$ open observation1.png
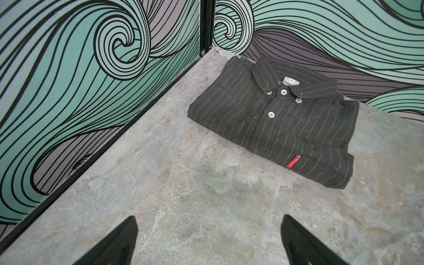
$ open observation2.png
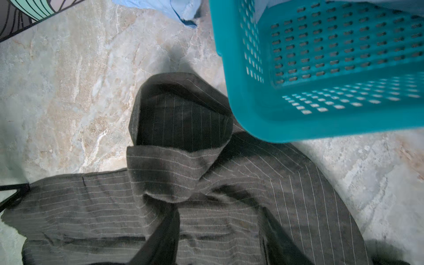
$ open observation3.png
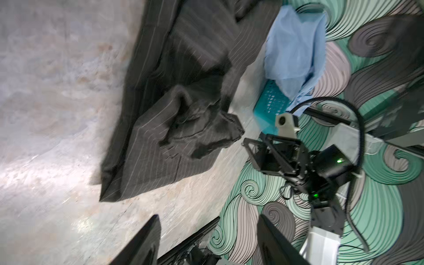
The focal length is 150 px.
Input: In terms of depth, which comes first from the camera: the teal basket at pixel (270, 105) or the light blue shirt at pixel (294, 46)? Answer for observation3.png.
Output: The light blue shirt sits closer.
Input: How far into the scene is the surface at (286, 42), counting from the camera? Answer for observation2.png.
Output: I'd say 17.4 centimetres.
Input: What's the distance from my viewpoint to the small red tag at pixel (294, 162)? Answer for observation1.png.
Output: Looks like 22.5 centimetres.
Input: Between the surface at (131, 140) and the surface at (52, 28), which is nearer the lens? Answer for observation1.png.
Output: Closer: the surface at (52, 28)
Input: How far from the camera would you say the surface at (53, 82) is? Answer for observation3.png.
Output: 12.3 centimetres or so.
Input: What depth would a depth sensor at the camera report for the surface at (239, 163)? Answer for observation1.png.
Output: It's 25.1 centimetres away.
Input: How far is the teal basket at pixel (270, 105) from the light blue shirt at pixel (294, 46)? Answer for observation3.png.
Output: Roughly 17.4 centimetres in a straight line.
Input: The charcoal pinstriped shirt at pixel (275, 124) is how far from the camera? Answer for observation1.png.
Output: The depth is 25.1 centimetres.
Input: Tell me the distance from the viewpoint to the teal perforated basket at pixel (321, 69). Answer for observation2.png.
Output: I'd estimate 17.1 centimetres.
